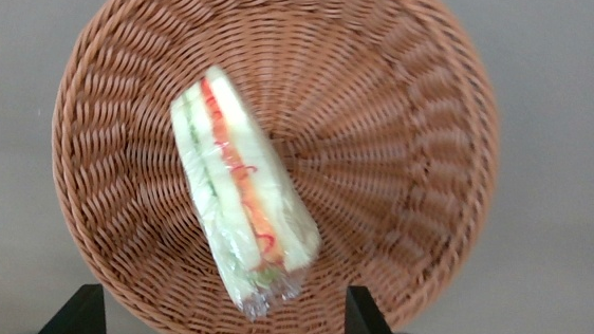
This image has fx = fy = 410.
(1) Can you tell me the distance from the gripper's fingers to the basket @ (x=359, y=75)? I need it in inches. Digits only.
Solution: 7.6
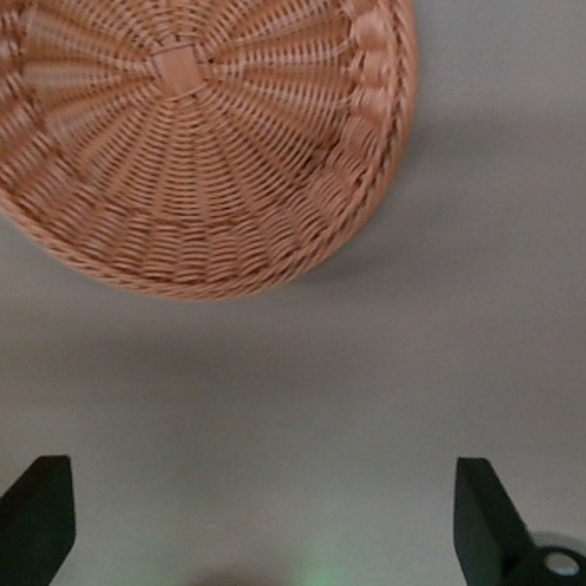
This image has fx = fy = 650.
(2) Can you tell me the distance from the gripper's fingers to the basket @ (x=169, y=30)? I need it in inches. Digits only.
Solution: 12.9
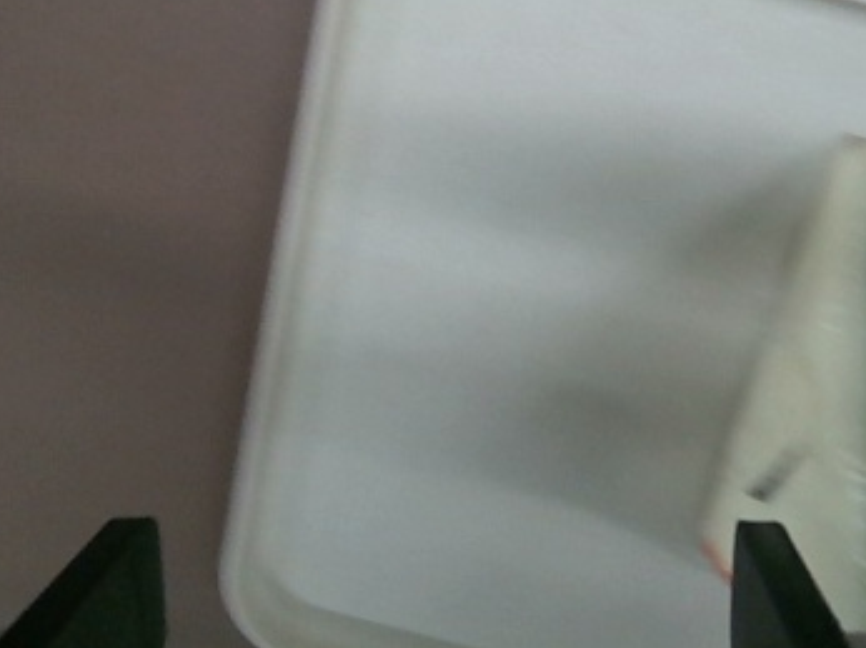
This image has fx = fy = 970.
(3) Can you tell me the distance from the gripper's fingers to the tray @ (x=566, y=123)? I need it in inches. Digits only.
Solution: 6.1
